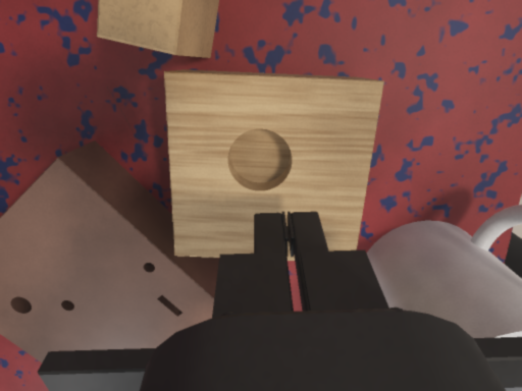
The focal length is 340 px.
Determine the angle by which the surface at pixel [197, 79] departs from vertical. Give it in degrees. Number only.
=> 89
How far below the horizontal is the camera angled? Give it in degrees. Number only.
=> 69
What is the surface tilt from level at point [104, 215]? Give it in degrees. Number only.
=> 0
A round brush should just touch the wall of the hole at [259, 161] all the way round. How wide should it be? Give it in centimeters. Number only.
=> 3.0
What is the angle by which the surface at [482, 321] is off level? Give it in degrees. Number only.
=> 90
